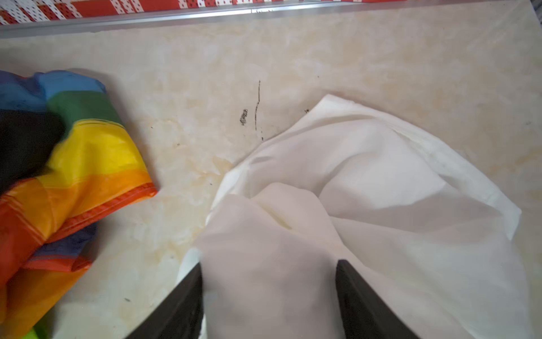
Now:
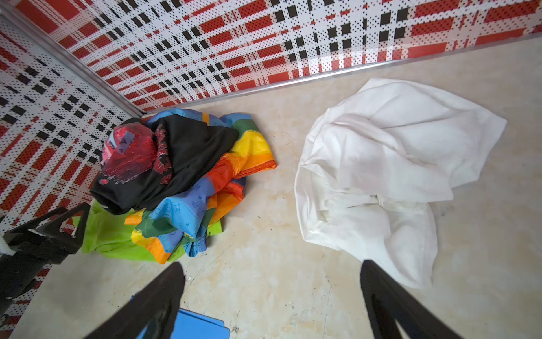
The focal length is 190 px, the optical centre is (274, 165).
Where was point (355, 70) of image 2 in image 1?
[291, 9]
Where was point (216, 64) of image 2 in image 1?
out of view
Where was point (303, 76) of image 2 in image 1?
[206, 6]
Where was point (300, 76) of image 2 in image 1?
[199, 6]
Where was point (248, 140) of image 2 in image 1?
[82, 146]
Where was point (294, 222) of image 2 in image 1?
hidden
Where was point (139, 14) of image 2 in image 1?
out of view
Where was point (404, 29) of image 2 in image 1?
out of view
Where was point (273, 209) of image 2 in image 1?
[155, 280]
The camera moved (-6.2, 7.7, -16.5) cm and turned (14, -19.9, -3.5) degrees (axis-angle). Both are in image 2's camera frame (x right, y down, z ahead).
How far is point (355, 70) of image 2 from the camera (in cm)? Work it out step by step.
In image 1: (291, 9)
Lens distortion: small, but non-square pixels can throw off triangulation
Depth ≈ 47.1 cm
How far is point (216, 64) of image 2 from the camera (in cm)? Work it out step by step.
In image 1: out of view, so can't triangulate
Depth ≈ 57.8 cm
